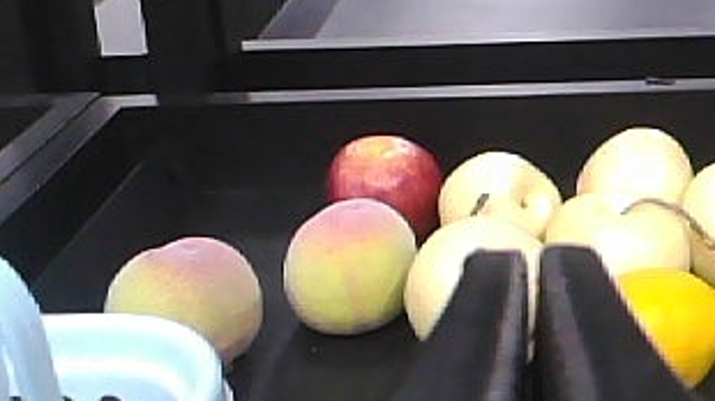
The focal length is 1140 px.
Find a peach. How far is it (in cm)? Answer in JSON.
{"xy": [192, 280], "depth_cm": 59.9}
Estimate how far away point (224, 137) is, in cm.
83.2
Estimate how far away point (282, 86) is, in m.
0.921
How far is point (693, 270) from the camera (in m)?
0.648
